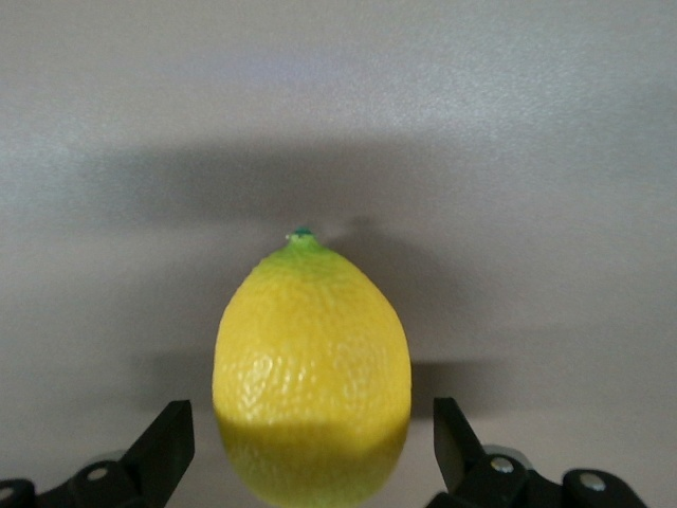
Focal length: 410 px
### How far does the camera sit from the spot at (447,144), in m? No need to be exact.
0.14 meters

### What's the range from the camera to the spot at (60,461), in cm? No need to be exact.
19 centimeters

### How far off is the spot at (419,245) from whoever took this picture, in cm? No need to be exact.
15 centimeters

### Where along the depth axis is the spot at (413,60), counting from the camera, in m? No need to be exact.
0.14 meters

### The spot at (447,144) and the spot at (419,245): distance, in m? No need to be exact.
0.04 meters

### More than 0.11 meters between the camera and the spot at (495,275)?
yes

